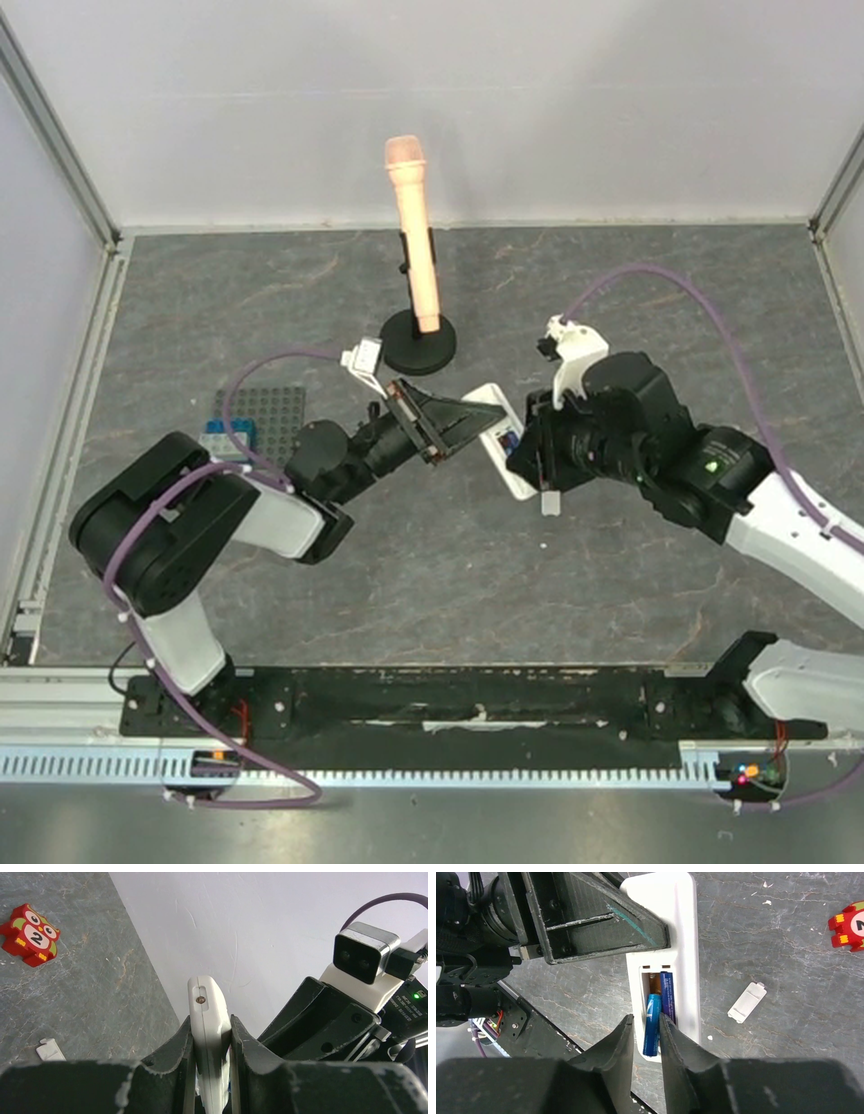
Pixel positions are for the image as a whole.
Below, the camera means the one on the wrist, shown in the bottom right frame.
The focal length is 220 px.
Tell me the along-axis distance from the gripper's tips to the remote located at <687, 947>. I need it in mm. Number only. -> 24
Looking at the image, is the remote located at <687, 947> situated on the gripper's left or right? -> right
